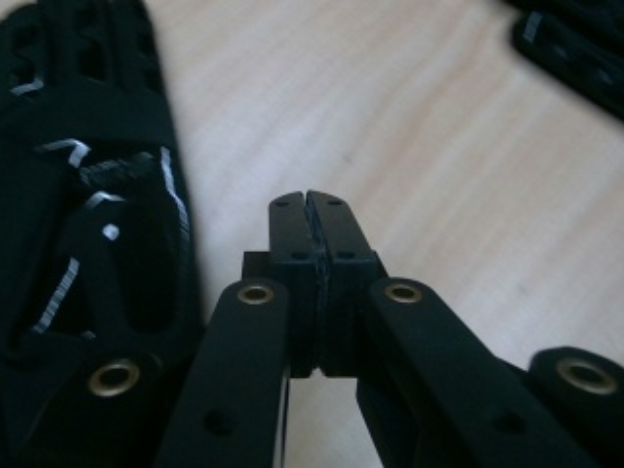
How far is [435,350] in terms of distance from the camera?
6.3cm

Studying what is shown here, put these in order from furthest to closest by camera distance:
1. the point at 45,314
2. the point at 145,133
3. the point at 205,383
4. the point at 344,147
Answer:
the point at 344,147, the point at 145,133, the point at 45,314, the point at 205,383

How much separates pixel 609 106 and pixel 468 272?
0.094 m

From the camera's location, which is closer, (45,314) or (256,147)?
(45,314)

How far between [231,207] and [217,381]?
103 mm

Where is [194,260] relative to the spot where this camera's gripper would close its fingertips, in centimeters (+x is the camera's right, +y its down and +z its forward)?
(-4.1, 0.7, 3.1)

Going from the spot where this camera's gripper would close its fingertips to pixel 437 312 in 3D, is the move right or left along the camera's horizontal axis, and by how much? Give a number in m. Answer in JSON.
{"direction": "right", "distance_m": 0.021}

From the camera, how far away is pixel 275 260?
85 mm

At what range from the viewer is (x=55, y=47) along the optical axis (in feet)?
0.497

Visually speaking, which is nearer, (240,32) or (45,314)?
(45,314)

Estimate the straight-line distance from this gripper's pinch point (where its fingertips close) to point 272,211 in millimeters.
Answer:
13

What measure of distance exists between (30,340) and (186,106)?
102 millimetres

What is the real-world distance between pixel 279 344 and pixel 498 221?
0.122 m

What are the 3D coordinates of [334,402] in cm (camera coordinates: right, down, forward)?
(0.7, 5.2, 13.2)

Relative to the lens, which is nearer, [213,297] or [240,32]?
[213,297]

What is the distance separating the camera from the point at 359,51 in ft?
0.605

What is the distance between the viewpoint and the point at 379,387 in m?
0.078

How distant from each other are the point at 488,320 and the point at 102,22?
0.179m

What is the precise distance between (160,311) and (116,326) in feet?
0.042

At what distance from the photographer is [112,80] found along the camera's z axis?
0.488 ft

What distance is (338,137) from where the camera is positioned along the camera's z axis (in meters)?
0.167

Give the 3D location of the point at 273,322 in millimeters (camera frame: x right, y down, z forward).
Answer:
(-6, 14, 68)

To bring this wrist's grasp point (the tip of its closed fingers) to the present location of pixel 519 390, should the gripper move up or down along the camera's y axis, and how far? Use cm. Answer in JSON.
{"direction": "down", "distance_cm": 1.8}

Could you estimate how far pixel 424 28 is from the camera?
0.631 feet

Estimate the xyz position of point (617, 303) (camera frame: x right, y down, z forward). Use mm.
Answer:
(103, 24, 152)

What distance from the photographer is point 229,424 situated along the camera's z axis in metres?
0.049

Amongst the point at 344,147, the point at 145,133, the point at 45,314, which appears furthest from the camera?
the point at 344,147
